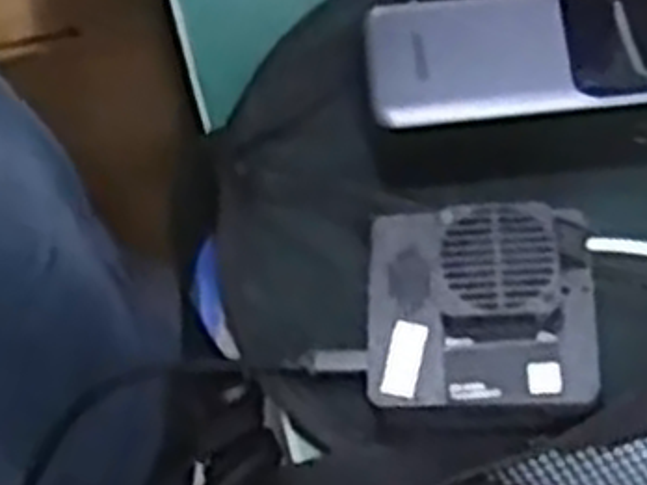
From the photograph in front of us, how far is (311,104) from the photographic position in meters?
0.521

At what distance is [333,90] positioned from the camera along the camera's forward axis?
0.519 metres

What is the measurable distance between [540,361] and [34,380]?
0.378 metres

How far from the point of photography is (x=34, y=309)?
70.6 centimetres

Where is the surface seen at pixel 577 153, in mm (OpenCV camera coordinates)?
(97, -34, 505)

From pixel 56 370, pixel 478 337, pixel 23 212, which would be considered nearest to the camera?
pixel 478 337

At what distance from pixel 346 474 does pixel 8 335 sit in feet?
0.962

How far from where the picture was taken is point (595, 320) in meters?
0.465

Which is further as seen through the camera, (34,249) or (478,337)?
(34,249)

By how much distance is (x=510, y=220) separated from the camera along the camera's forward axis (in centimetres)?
45.3

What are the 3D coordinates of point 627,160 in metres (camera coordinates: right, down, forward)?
(0.116, -0.031, 0.503)

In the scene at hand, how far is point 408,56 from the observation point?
483 millimetres

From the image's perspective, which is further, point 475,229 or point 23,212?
point 23,212

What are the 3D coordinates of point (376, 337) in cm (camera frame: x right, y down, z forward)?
(1.8, 3.2, 45.5)

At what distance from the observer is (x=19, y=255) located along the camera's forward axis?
0.665 meters

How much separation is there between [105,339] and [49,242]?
0.311ft

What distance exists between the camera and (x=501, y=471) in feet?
1.486

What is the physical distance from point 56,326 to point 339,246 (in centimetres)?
27.6

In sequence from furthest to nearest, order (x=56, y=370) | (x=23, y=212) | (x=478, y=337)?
(x=56, y=370) > (x=23, y=212) > (x=478, y=337)

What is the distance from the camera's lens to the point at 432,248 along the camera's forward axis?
0.462 m

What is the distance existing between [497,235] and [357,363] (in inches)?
2.55

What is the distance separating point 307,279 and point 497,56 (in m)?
0.109

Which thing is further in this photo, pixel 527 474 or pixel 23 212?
pixel 23 212
